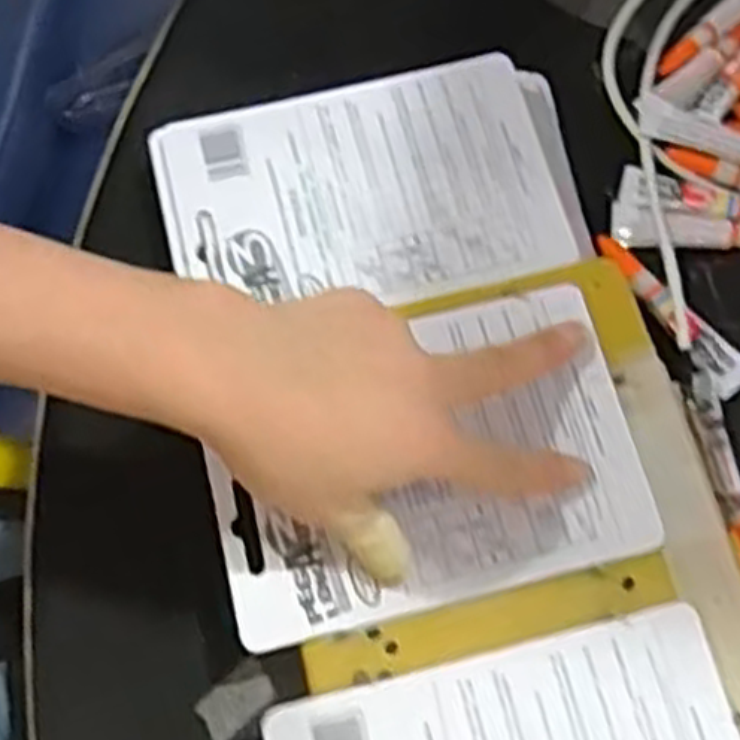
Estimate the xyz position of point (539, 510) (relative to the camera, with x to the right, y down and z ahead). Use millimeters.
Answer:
(65, 52, 419)

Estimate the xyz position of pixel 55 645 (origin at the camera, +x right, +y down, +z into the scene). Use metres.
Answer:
(-0.126, 0.109, 0.441)

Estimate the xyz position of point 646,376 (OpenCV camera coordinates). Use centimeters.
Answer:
(11.1, 0.1, 43.5)

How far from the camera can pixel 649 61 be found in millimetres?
506

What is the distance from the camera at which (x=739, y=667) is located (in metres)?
0.405

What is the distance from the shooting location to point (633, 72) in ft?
1.671

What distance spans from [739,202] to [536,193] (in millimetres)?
97

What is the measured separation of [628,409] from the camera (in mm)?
429

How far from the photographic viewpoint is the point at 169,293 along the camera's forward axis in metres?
0.333

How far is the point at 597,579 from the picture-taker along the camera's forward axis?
41.1 centimetres

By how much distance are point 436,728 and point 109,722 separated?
0.428 feet

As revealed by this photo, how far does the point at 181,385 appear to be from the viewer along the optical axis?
32.3 cm

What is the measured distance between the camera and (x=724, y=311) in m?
0.480

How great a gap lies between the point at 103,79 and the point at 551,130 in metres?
0.274

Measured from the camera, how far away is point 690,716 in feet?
1.309
